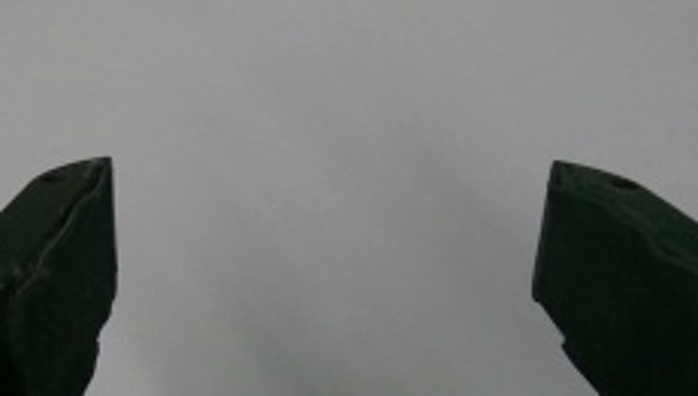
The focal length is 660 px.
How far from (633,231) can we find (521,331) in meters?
0.100

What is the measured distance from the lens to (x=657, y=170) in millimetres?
206

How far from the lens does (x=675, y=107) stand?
21.8cm

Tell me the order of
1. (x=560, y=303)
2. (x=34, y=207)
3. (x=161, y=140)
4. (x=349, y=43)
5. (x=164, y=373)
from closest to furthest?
(x=34, y=207) < (x=560, y=303) < (x=164, y=373) < (x=161, y=140) < (x=349, y=43)

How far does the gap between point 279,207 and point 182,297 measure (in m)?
0.039

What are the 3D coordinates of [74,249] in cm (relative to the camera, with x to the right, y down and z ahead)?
(-3.4, 0.6, 7.8)

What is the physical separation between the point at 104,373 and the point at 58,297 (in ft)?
0.345

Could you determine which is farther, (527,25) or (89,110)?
(527,25)

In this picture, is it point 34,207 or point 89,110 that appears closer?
point 34,207

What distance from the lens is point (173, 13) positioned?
236mm

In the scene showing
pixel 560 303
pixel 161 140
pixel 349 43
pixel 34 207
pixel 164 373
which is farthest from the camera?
pixel 349 43

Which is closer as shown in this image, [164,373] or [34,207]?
[34,207]

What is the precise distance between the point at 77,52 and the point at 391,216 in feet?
0.419

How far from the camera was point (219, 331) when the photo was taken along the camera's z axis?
0.176 meters

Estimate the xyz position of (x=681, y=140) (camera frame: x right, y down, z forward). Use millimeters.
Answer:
(99, -18, 212)

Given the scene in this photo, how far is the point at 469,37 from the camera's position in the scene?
0.233 metres

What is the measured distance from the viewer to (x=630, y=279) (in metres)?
0.085

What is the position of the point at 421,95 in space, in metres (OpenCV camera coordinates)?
(0.023, -0.034, 0.219)

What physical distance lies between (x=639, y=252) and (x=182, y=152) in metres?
0.151

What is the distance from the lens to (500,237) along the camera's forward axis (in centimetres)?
19.3

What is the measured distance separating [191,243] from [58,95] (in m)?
0.078

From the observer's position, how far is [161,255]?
0.186 m

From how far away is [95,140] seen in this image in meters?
0.206
